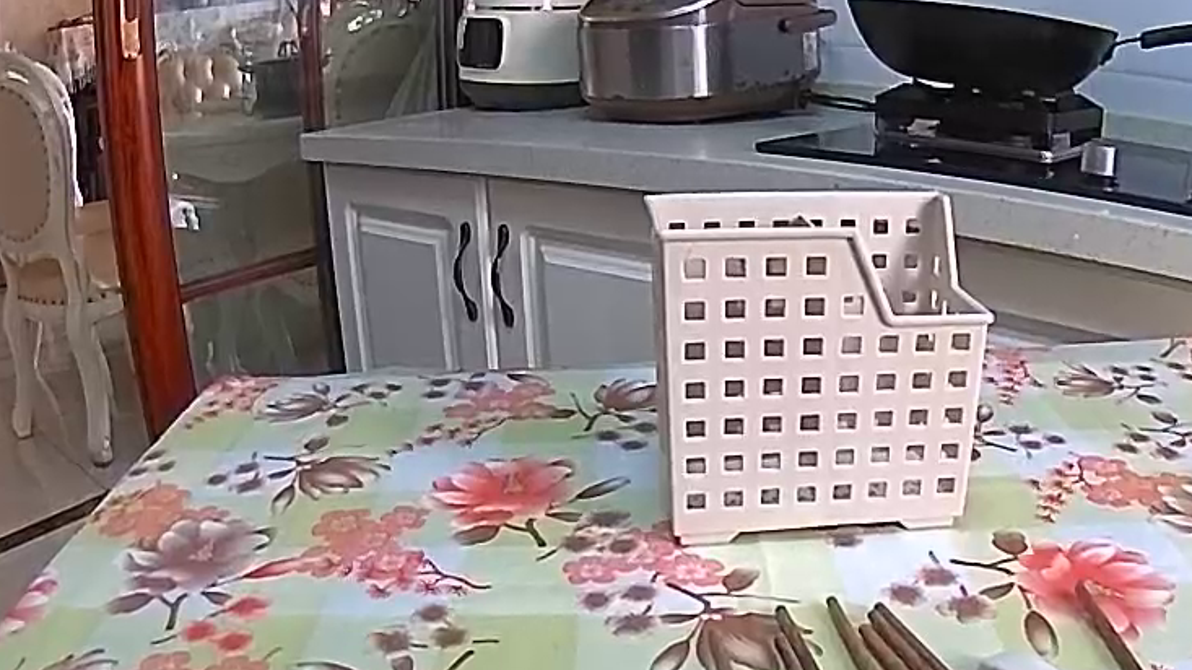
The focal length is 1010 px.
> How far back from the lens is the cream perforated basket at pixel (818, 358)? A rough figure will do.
431 mm
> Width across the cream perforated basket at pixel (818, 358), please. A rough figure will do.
145 mm
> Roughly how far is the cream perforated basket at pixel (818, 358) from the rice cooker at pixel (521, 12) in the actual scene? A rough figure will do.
1193 mm
